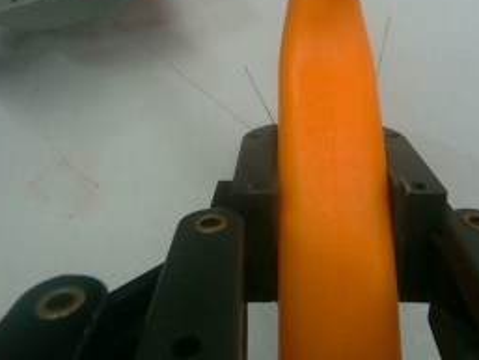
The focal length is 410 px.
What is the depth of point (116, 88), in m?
0.281
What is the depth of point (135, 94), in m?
0.274
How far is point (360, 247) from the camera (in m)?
0.076
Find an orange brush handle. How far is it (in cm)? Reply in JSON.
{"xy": [338, 286], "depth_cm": 7.3}
